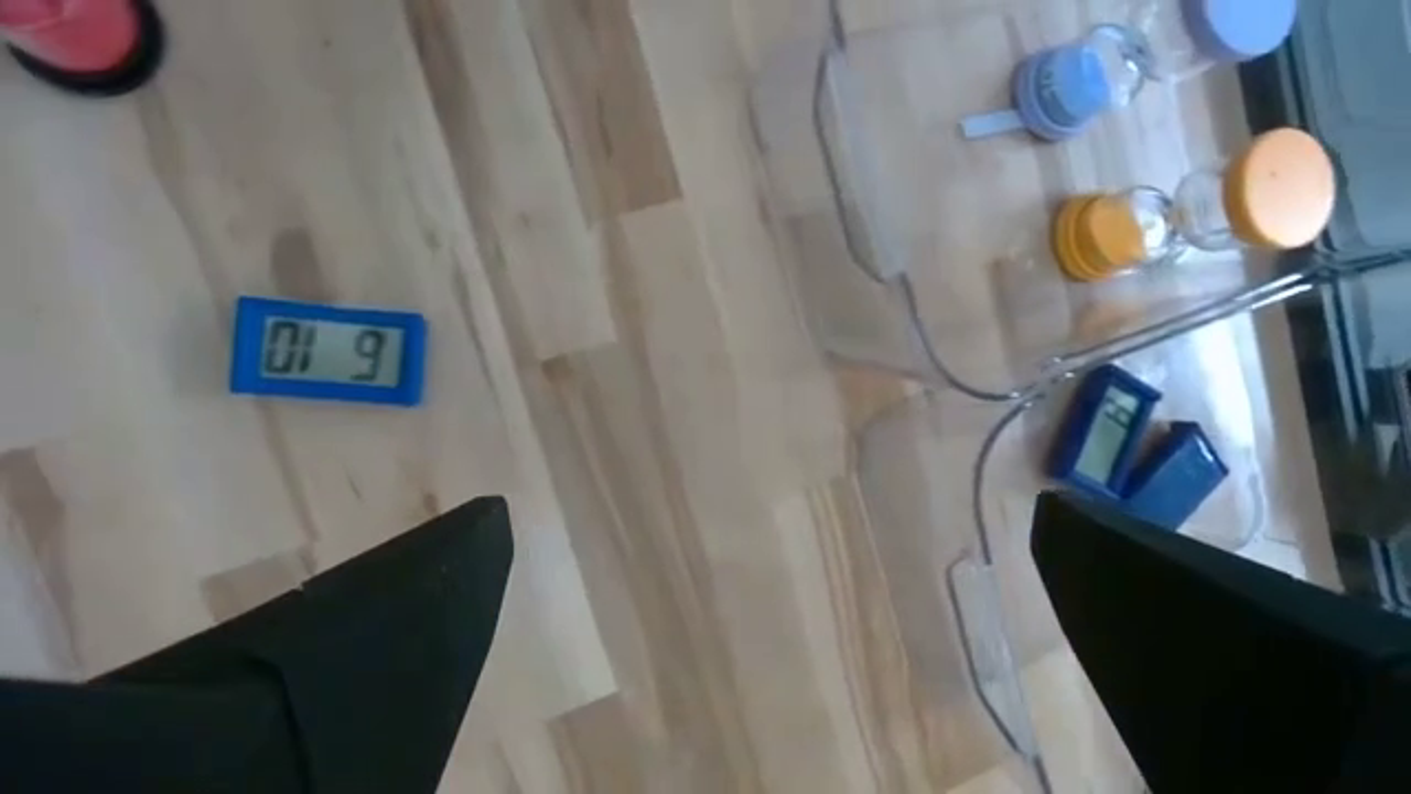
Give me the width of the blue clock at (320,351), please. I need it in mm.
33mm
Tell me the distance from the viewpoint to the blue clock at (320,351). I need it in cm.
26cm
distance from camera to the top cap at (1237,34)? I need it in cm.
25cm
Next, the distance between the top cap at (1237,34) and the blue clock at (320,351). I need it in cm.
35cm
